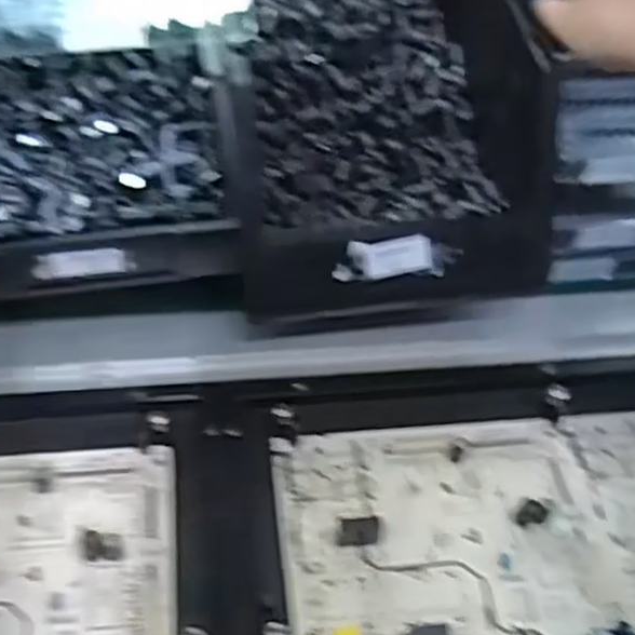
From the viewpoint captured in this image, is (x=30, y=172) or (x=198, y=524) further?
(x=30, y=172)

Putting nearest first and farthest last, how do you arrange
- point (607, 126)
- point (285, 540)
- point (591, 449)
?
1. point (285, 540)
2. point (591, 449)
3. point (607, 126)

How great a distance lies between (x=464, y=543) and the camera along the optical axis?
0.362 meters

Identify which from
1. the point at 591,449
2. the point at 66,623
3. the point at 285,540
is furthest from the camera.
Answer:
the point at 591,449

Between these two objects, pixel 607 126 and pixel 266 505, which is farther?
pixel 607 126

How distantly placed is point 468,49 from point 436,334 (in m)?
0.163

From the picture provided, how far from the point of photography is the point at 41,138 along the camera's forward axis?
41.2 cm

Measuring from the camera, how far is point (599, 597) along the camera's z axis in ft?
1.139

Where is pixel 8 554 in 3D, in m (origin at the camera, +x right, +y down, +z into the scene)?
(-0.136, 0.104, 0.344)

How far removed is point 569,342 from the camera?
42.9cm

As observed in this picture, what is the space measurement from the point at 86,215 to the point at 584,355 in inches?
10.43

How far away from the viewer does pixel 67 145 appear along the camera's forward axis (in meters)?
0.413

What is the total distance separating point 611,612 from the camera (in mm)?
342

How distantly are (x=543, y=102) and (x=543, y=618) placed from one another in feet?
0.781

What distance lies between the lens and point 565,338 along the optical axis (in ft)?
1.409

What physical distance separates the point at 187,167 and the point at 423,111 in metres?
0.140

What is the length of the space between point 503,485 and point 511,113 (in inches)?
7.42

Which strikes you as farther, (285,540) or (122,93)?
(122,93)

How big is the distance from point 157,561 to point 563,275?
282 mm

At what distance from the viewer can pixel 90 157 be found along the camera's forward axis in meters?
0.411

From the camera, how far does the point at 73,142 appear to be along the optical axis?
413mm

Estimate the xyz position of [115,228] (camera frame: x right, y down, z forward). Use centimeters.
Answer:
(-9.6, -4.2, 38.3)

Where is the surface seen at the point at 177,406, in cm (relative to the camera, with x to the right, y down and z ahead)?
(-6.9, 4.4, 39.2)
